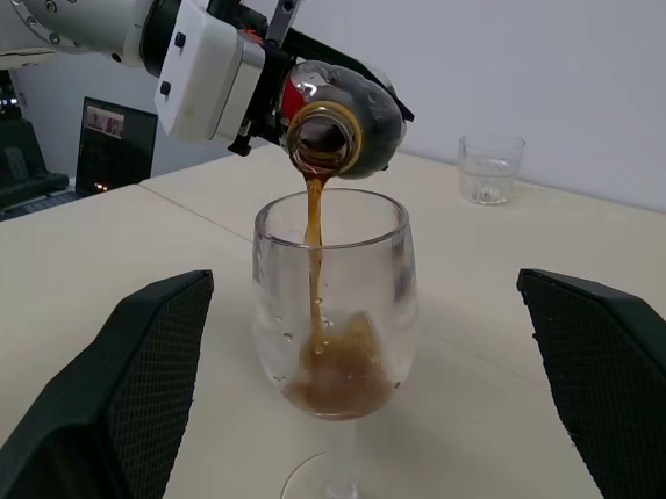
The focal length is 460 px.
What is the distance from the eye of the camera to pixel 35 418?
2.22 inches

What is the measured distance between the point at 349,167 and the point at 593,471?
124mm

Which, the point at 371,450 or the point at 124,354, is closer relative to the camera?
the point at 124,354

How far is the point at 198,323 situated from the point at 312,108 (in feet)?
0.32

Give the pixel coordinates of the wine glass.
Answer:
(331, 309)

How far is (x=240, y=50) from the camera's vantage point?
183 millimetres

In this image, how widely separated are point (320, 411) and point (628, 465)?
0.15 m

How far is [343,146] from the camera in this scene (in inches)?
6.62

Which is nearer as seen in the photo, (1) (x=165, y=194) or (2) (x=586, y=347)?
(2) (x=586, y=347)

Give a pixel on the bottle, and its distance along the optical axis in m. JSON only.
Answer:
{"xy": [343, 116], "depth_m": 0.163}

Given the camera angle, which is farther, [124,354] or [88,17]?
[88,17]

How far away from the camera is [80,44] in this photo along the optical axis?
0.23 metres

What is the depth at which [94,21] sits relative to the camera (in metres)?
0.22

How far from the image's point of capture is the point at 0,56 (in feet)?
0.76

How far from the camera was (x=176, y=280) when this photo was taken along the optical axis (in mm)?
90

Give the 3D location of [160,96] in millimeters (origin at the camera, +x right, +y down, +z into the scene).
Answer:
(-74, -66, 197)

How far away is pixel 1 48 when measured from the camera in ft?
0.74

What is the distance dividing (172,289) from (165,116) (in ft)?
0.44

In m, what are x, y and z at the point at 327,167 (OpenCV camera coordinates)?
(-0.002, -0.031, 0.172)
